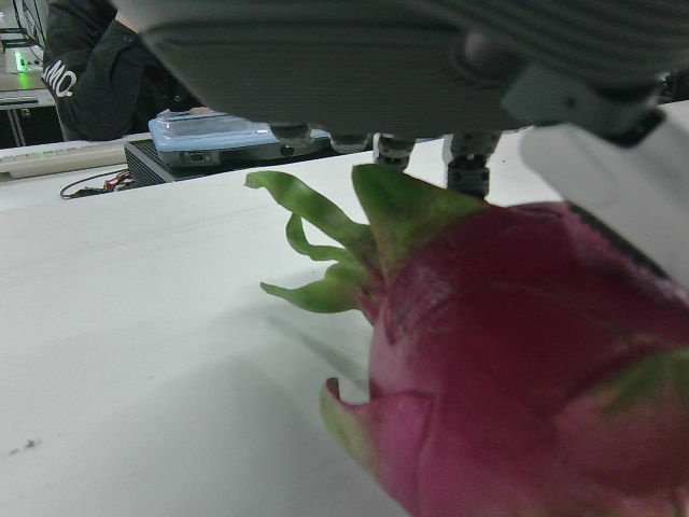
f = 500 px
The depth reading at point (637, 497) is 8.3 centimeters.
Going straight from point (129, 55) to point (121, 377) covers 92.8 centimeters.
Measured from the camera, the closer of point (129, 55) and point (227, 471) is point (227, 471).
